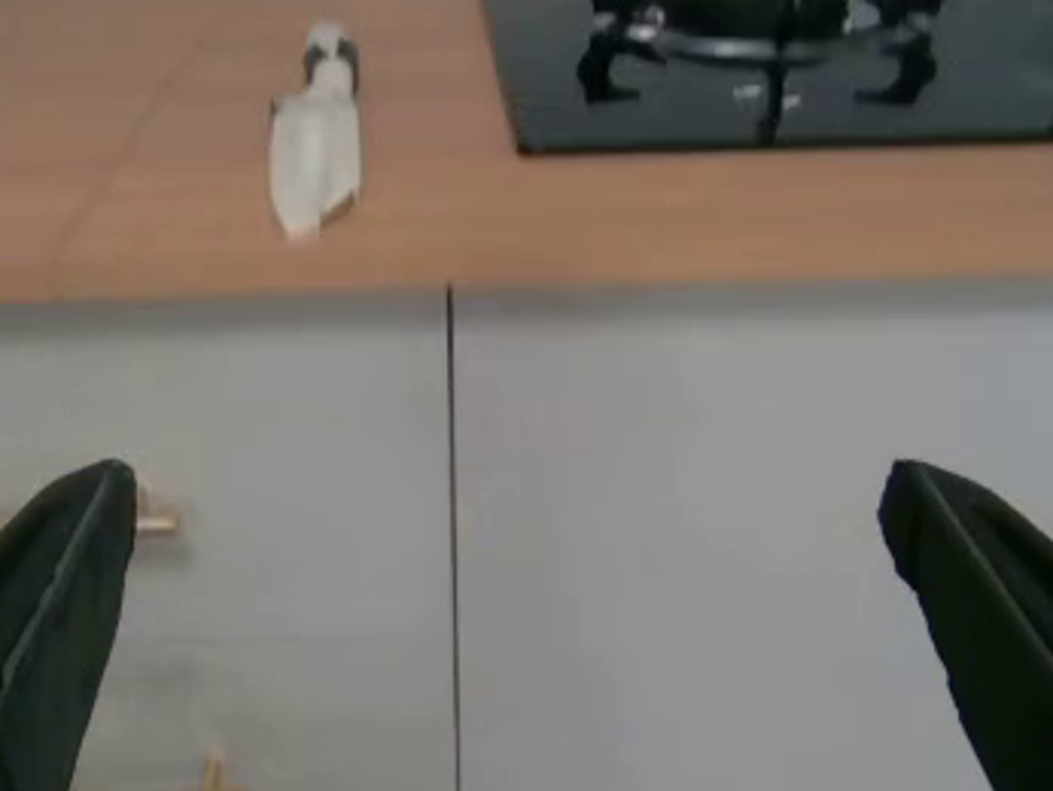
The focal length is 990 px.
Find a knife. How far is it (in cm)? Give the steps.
Pixel: (318, 141)
Endpoints: (272, 130), (360, 130)
Size in the image = 360 - 272 = 88 px
Actual size ≈ 4.0 cm
Distance = focal length · actual size / size in the image = 990 · 4.0 / 88 = 45.0 cm
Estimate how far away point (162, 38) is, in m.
0.61
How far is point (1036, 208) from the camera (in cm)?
39.1
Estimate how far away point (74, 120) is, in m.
0.50
